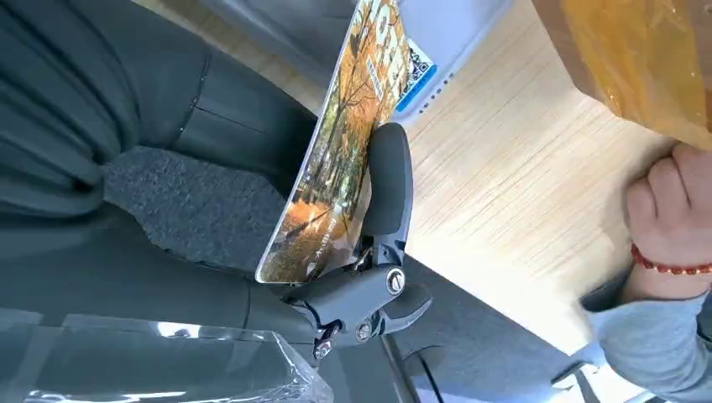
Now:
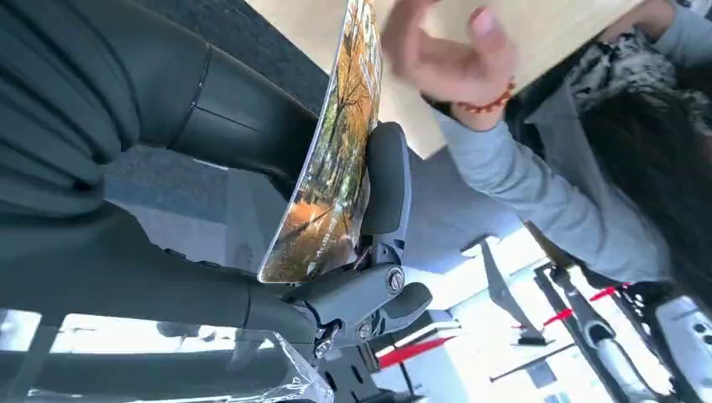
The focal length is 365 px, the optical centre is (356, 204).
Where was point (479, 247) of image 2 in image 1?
[573, 377]
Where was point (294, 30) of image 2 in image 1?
[467, 277]
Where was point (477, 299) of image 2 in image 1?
out of view
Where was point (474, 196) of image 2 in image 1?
hidden
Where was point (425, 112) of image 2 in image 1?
[581, 315]
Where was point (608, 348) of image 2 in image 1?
out of view
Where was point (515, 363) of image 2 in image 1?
out of view
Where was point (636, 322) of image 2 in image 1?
out of view
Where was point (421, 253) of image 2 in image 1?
[504, 385]
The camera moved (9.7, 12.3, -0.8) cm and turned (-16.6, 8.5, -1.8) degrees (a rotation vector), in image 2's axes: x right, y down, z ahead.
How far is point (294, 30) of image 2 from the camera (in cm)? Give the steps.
In image 1: (467, 277)
Lens distortion: small
Corrected for the turn = (467, 277) rotated by (16.6, -8.5, 1.8) degrees = (408, 172)
Disparity in y = 172 − 30 = 142 px
Pixels from centre = 172 − 204 = -32 px
Depth = (focal length × move down − pixels from centre × move ahead) / disparity = (365 × 12.3 − (-32) × (-0.8)) / 142 = (4489.5 − 25.6) / 142 = 4463.9 / 142 = 31.4 cm
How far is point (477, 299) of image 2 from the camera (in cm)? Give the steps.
In image 1: out of view, so can't triangulate
Depth ≈ 464.2 cm
